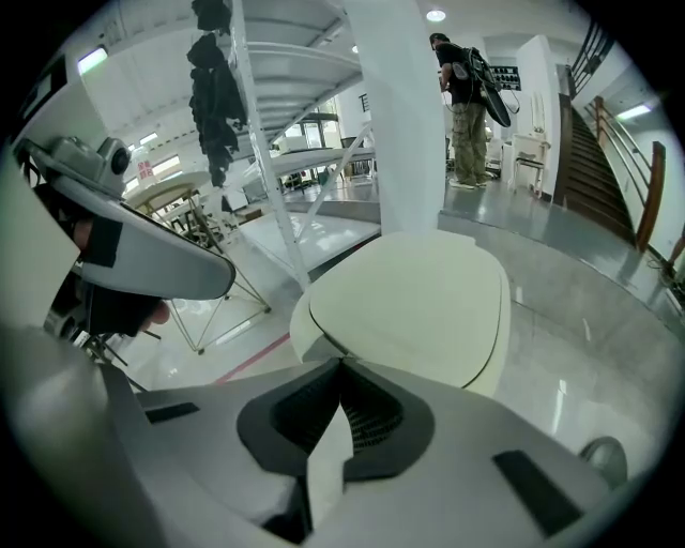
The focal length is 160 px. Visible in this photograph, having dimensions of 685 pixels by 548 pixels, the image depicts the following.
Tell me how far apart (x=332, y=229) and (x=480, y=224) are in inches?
31.13

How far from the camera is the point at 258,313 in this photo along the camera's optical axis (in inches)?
30.39

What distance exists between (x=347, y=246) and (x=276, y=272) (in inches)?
23.80

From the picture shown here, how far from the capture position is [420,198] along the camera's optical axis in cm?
54.4

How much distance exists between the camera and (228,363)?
541 mm

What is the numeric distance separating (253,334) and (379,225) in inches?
35.08

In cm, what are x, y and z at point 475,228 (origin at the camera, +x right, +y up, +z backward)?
(55.7, 20.2, -55.2)

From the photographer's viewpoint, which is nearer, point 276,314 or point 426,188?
point 426,188

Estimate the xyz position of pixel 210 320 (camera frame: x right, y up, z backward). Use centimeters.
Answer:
(-79.3, -26.3, -77.6)

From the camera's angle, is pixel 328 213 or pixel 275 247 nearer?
pixel 275 247

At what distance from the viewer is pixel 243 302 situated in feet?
2.880

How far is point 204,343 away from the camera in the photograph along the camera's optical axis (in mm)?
637

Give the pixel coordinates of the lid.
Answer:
(412, 304)

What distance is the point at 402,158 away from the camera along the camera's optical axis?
49.9cm

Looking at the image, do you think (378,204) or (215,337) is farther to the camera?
(378,204)

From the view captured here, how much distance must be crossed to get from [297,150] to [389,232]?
2.526 meters

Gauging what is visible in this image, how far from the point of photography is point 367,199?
0.987 meters

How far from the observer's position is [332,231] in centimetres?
95.3
